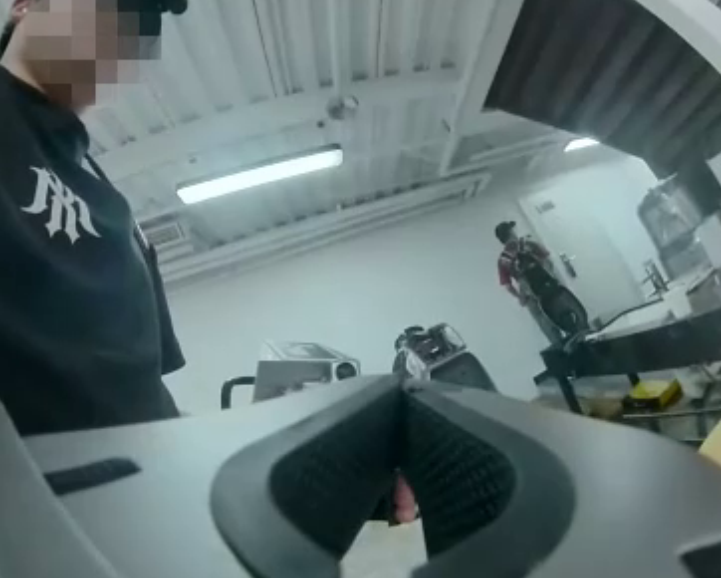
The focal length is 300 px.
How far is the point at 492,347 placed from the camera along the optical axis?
9.476 ft

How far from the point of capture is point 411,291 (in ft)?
10.084

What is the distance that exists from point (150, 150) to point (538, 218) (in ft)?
12.995

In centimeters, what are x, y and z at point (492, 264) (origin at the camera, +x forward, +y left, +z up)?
(312.9, -145.2, 24.4)

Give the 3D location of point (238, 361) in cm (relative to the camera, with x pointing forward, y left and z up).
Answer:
(291.4, 118.6, -72.3)

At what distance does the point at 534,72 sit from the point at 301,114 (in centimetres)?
182.1

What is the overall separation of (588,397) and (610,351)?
1.258 meters

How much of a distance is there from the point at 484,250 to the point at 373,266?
49.79 inches

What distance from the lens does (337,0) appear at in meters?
1.152

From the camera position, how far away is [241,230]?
3.097 meters

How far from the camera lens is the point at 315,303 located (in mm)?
3063

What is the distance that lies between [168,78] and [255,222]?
1.750 meters

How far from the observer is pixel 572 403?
1.283 metres

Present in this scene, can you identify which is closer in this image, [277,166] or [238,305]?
[277,166]

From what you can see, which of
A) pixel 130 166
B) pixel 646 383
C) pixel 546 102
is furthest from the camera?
pixel 546 102

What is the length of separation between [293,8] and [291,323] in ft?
8.482

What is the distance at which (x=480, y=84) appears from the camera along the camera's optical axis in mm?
1773

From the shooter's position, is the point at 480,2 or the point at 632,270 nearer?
the point at 480,2

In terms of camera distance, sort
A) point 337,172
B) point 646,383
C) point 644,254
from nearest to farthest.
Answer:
point 646,383 < point 337,172 < point 644,254

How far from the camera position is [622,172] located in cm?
343.2

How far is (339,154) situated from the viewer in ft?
6.421

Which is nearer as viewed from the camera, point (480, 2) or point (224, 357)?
point (480, 2)

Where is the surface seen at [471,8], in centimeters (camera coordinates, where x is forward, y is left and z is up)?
(131.6, -66.6, 173.8)
